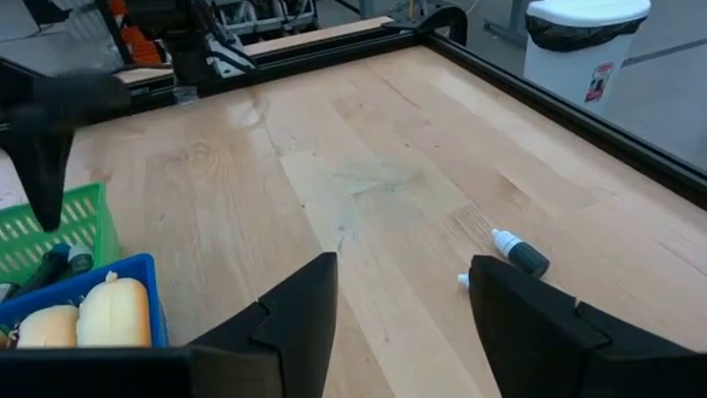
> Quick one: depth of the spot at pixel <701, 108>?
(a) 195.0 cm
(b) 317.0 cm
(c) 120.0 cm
a
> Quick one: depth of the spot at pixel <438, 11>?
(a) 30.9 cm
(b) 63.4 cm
b
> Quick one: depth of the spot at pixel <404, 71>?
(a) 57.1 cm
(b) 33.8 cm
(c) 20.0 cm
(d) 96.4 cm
a
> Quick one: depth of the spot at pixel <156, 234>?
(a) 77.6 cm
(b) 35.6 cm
b
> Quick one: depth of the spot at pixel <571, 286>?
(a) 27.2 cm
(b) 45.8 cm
a
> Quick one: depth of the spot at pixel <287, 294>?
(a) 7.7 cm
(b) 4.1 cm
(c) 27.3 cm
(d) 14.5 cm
a
